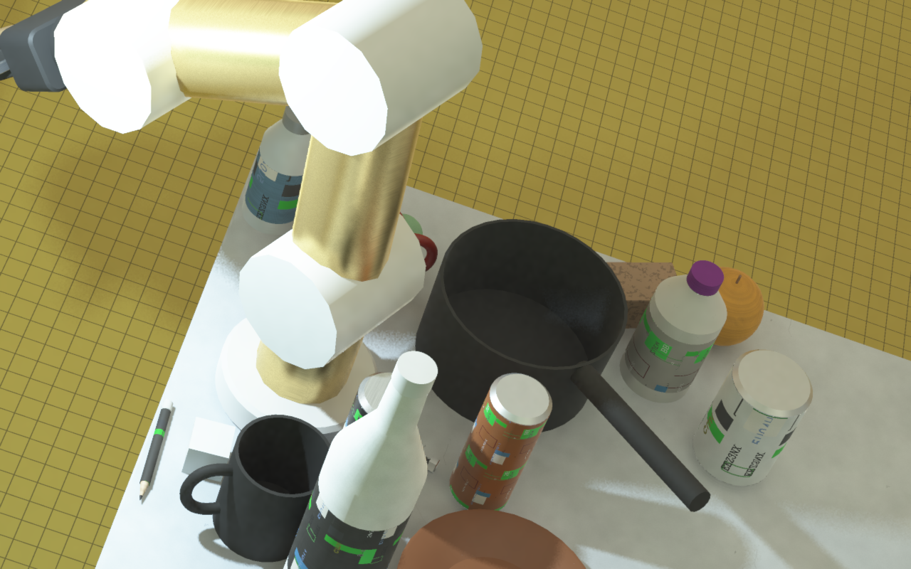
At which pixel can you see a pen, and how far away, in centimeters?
(155, 446), 199.0 centimeters

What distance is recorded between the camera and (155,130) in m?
3.080

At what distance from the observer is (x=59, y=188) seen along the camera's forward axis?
297.3 cm

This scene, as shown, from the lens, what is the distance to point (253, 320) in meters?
1.967

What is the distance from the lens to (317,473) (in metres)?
1.959

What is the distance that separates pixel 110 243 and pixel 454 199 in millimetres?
470

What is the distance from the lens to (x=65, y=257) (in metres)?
2.904

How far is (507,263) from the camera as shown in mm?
2189

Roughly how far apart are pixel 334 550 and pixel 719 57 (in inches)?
70.20

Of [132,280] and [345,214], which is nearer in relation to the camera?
[345,214]

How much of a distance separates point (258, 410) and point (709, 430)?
403mm

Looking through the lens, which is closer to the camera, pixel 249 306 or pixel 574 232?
pixel 249 306

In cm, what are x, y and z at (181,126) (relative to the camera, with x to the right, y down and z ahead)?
(-35.1, -20.2, 309.7)

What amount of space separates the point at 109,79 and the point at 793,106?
176.2 centimetres

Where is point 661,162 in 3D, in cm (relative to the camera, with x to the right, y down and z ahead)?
(28.1, -16.6, 329.7)

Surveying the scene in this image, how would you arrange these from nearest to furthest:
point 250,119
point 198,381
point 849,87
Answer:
point 198,381 → point 250,119 → point 849,87

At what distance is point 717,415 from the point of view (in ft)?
6.908

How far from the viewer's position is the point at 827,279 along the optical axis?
3234 millimetres
